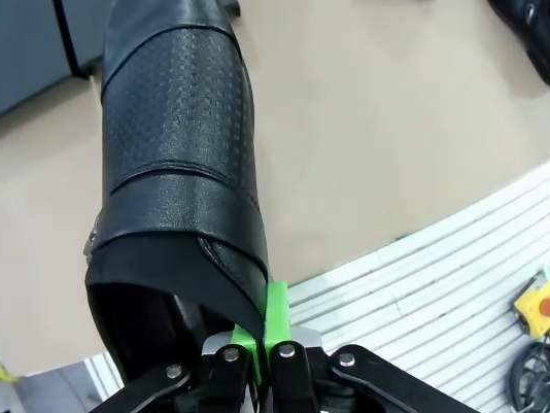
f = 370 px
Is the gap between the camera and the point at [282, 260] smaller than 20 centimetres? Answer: nope
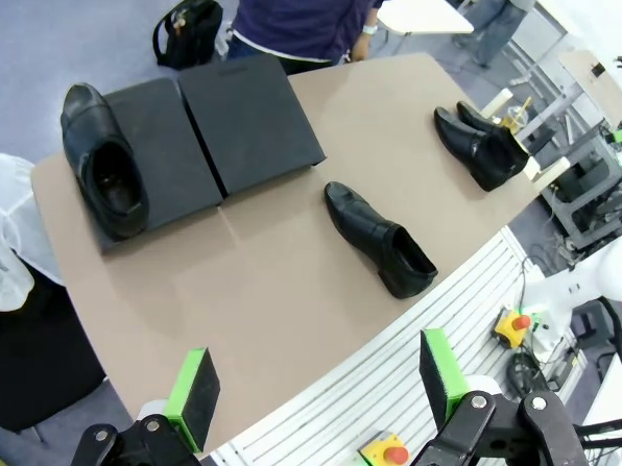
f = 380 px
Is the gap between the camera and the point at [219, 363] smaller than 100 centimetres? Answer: yep
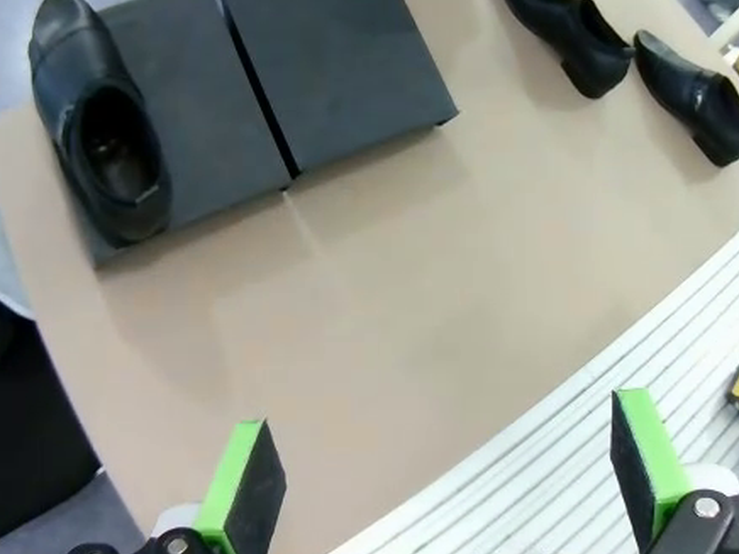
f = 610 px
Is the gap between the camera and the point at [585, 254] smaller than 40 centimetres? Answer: nope
